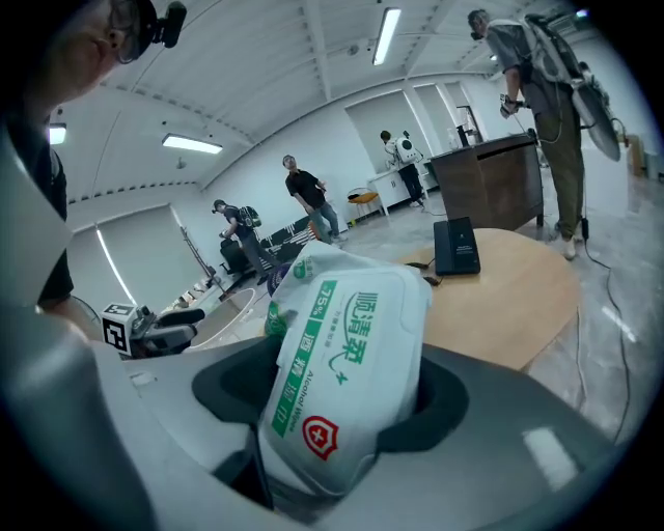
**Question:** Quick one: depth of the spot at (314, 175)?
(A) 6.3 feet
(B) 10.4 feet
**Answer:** B

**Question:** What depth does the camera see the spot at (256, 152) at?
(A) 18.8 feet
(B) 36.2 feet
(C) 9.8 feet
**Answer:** C

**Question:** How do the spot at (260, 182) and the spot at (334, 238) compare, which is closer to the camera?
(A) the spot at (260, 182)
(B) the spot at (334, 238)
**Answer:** B

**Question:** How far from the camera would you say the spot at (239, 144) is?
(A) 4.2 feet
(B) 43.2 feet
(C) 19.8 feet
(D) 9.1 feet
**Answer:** D

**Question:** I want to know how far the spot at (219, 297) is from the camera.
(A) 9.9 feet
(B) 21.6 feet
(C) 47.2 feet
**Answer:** A

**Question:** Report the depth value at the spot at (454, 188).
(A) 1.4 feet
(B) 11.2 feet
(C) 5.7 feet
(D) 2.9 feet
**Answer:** D

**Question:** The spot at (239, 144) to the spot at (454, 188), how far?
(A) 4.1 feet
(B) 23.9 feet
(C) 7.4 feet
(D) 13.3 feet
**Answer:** D

